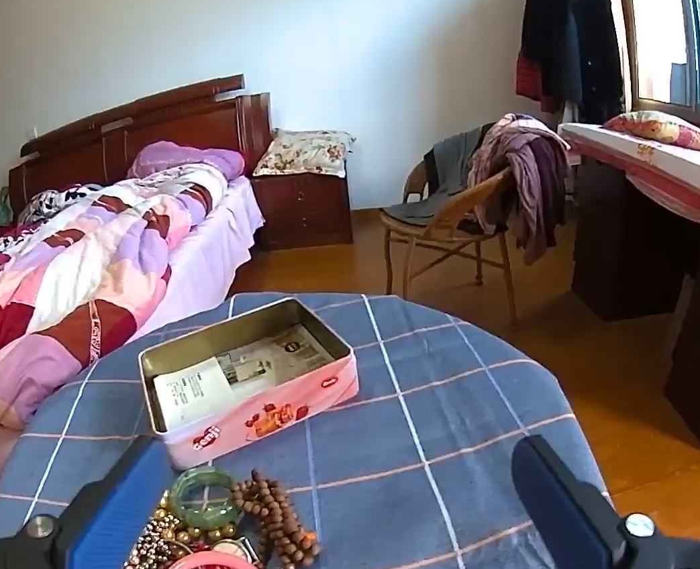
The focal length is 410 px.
I'd like to know which is nearer the camera: the spot at (434,446) or the spot at (125,279).
=> the spot at (434,446)
Find the depth of the spot at (278,52). [feet]
=> 7.3 ft
What's the distance to the spot at (570,350) from the camera position? [feet]
=> 4.4 ft
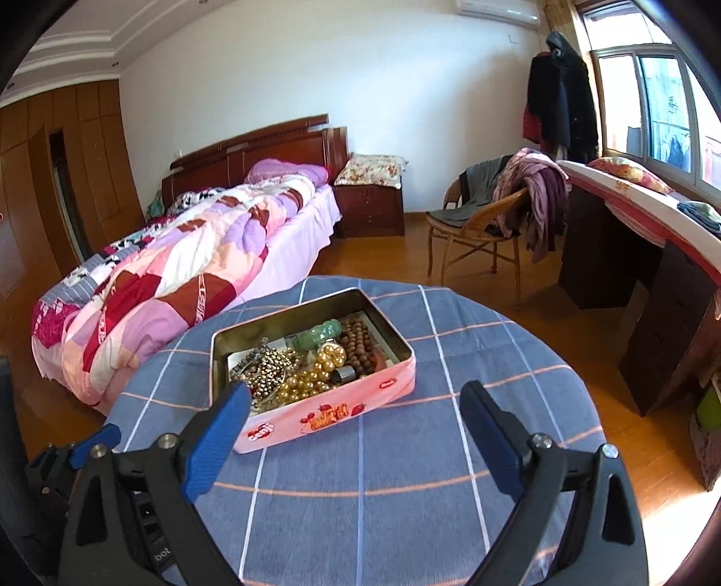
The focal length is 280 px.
I'd like to know which is nearer the camera: the spot at (226,88) or the spot at (397,439).
=> the spot at (397,439)
Find the depth of the spot at (511,216). [feet]
=> 3.1 ft
What's the distance to the spot at (225,502) from the camera position? [feet]
=> 0.6 ft
